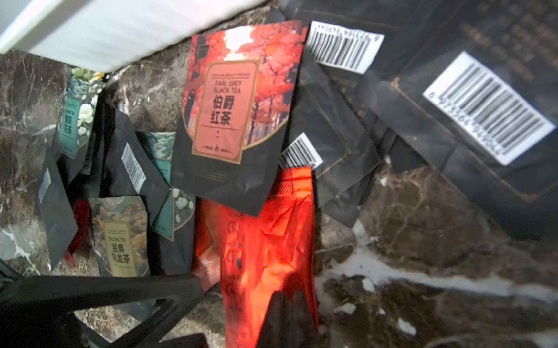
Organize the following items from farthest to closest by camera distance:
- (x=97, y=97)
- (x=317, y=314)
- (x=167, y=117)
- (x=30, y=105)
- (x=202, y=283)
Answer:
(x=30, y=105) → (x=97, y=97) → (x=167, y=117) → (x=202, y=283) → (x=317, y=314)

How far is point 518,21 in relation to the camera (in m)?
0.07

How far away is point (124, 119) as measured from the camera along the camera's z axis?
0.16 m

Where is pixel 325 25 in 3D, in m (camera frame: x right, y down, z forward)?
(0.021, -0.064, 0.100)

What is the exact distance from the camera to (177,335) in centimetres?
15.2

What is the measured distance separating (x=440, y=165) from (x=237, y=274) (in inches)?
3.90

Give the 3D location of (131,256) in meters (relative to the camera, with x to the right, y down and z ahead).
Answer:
(-0.109, 0.057, 0.164)

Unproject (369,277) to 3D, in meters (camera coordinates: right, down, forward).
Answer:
(0.040, 0.042, 0.094)

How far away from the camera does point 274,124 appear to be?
0.10 meters

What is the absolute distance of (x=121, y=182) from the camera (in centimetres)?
17.2

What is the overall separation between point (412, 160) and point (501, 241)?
3.8 centimetres

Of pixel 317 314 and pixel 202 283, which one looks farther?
pixel 202 283

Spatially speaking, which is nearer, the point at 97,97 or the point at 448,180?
the point at 448,180

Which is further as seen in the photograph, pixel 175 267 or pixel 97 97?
pixel 97 97

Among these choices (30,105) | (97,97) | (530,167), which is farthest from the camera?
(30,105)

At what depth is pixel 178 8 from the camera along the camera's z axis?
0.368 ft

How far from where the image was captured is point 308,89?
0.10 metres

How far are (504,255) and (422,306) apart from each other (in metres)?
0.03

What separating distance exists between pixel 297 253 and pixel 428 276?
0.171ft

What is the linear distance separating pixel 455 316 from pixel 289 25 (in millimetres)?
133

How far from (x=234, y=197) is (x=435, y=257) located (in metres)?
0.09

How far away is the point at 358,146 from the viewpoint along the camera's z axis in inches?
3.52

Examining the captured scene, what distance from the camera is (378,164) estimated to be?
92 mm
